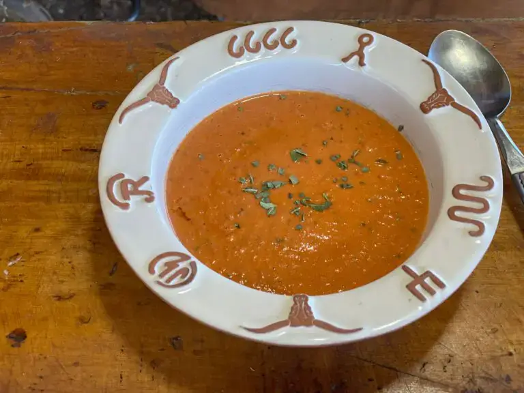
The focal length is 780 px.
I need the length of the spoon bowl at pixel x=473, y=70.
64 mm
